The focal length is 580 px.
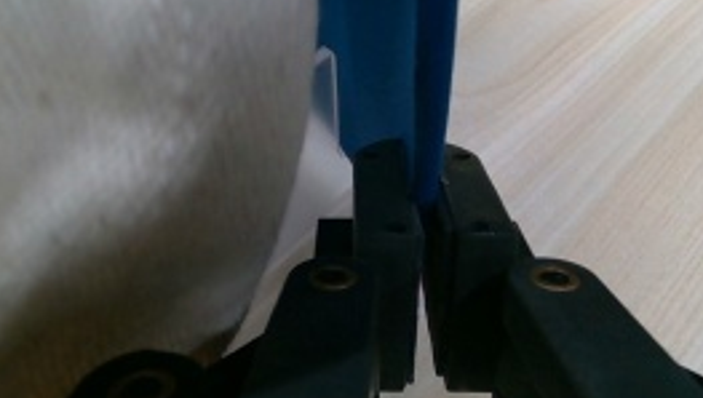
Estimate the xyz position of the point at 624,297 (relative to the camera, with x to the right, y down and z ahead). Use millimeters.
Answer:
(80, 29, 166)

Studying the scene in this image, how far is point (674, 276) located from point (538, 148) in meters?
0.059

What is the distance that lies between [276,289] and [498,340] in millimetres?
100

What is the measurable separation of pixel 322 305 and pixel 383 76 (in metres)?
0.060

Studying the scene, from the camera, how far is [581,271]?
7.6 cm

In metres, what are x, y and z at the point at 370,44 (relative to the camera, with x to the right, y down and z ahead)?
(0.004, -0.031, 0.117)

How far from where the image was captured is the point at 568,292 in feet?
0.236

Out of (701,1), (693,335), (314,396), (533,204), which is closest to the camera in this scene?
(314,396)

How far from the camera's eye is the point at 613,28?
224mm

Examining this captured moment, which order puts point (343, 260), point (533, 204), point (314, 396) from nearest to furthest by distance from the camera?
1. point (314, 396)
2. point (343, 260)
3. point (533, 204)

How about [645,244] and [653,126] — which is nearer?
[645,244]

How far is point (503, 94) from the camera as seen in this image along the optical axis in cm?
21.0

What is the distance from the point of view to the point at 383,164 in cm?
10.4

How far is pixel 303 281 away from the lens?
0.076m

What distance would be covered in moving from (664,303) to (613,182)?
0.042 meters

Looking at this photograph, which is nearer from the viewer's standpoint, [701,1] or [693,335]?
[693,335]

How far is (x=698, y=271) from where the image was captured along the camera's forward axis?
0.169 metres

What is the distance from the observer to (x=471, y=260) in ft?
0.267

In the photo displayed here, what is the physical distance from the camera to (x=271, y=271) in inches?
6.96

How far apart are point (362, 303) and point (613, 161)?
15.0 cm

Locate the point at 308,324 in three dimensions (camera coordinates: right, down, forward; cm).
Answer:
(-0.5, 1.5, 6.8)

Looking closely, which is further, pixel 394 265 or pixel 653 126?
pixel 653 126

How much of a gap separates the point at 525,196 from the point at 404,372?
0.384 ft
